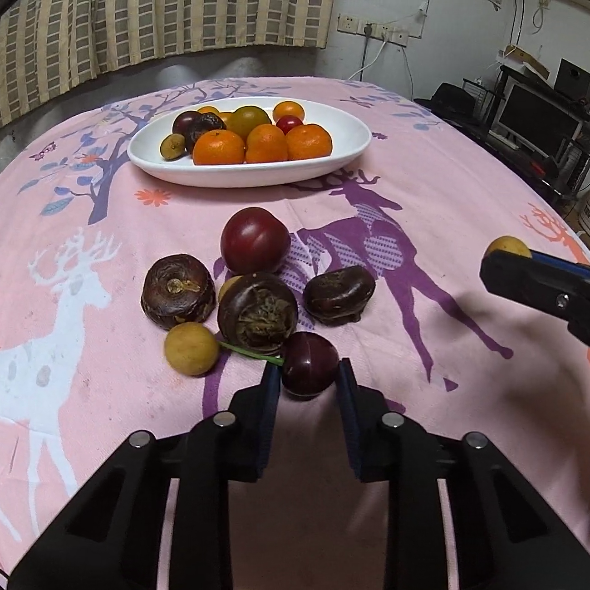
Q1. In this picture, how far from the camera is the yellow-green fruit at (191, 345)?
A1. 10.9 cm

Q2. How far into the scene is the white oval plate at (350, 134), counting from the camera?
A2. 27.4 cm

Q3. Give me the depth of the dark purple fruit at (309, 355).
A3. 11.0 cm

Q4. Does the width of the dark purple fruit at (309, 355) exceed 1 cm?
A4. Yes

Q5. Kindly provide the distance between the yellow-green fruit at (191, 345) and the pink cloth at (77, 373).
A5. 7.9 cm

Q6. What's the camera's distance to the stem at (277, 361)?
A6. 11.7 cm

